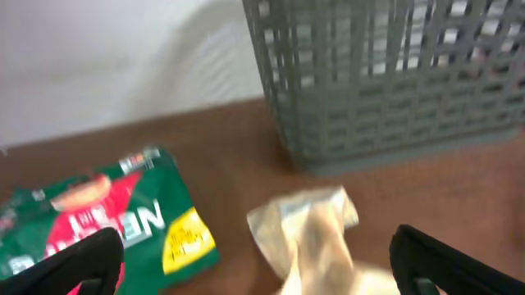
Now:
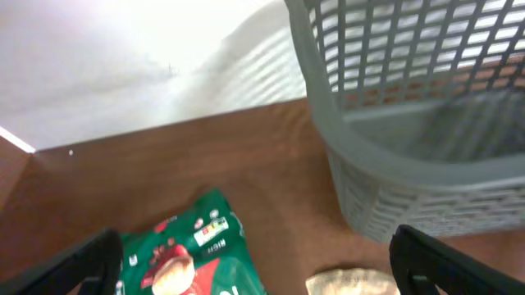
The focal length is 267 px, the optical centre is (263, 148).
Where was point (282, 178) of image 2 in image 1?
[229, 146]
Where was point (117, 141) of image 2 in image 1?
[61, 139]
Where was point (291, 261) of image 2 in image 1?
[232, 204]
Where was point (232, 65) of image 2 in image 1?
[186, 57]
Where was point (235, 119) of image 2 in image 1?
[188, 115]
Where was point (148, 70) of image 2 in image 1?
[106, 57]
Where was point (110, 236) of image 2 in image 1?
on the gripper
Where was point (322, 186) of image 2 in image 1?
[269, 147]
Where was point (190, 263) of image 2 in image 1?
[107, 179]
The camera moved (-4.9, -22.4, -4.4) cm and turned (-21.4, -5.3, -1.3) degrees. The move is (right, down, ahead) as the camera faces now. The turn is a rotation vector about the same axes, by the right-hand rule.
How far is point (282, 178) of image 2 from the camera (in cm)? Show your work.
Same point in image 1: (229, 146)
Lens distortion: small
Without the rotation = (229, 146) rotated by (21.4, 5.3, 1.3) degrees = (254, 41)
Parallax in y = 41 − 178 = -137 px
Pixels from centre = 41 − 148 = -107 px
Depth = (focal length × move down − pixels from centre × move ahead) / parallax = (267 × (-22.4) − (-107) × (-4.4)) / (-137) = (-5980.8 − 470.8) / (-137) = -6451.6 / (-137) = 47.1 cm
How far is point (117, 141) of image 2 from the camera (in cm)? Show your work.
Same point in image 1: (61, 139)
Lens distortion: small
Without the rotation = (61, 139) rotated by (21.4, 5.3, 1.3) degrees = (84, 32)
Parallax in y = 32 − 141 = -109 px
Pixels from centre = 32 − 148 = -116 px
Depth = (focal length × move down − pixels from centre × move ahead) / parallax = (267 × (-22.4) − (-116) × (-4.4)) / (-109) = (-5980.8 − 510.4) / (-109) = -6491.2 / (-109) = 59.6 cm
